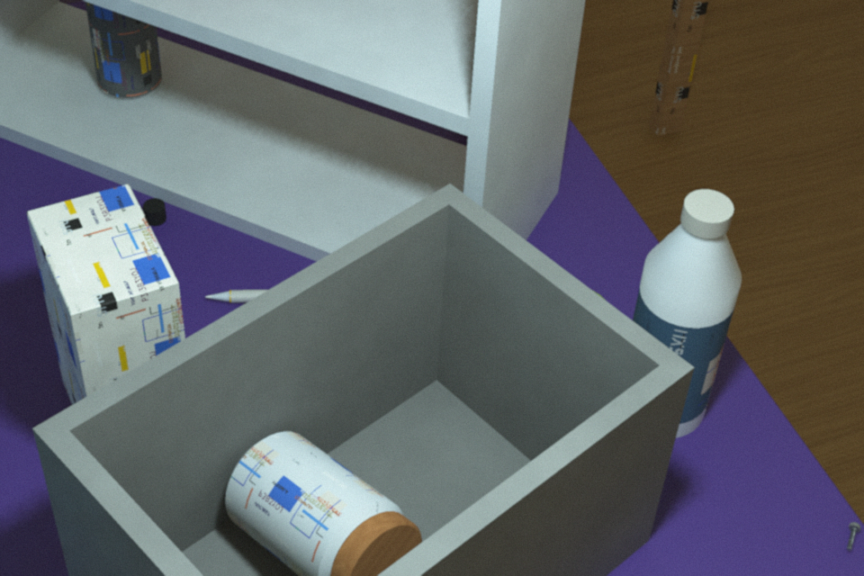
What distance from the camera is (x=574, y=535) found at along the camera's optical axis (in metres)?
0.828

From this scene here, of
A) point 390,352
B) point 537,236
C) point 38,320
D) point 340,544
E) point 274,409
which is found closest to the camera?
point 340,544

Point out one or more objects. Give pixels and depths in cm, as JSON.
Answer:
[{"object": "box", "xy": [104, 288], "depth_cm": 84.2}, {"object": "cap", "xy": [155, 211], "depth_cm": 110.3}]

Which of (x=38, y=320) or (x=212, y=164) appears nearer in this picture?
(x=38, y=320)

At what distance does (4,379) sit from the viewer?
100.1 centimetres

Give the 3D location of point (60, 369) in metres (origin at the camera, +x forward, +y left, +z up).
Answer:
(0.988, 0.253, -0.056)

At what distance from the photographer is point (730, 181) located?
2399mm

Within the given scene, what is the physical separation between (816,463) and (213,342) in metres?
0.429

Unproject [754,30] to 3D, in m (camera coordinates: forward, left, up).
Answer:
(2.700, -0.601, 0.480)

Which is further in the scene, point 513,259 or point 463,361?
point 463,361

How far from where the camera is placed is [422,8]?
1011mm

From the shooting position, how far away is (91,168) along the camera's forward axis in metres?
1.149

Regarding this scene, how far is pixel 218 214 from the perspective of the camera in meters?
1.112

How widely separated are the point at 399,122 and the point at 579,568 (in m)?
0.458

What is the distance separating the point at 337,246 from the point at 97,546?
1.217ft

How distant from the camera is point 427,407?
0.996m

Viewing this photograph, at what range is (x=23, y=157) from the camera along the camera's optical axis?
45.75 inches

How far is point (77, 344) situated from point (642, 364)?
327mm
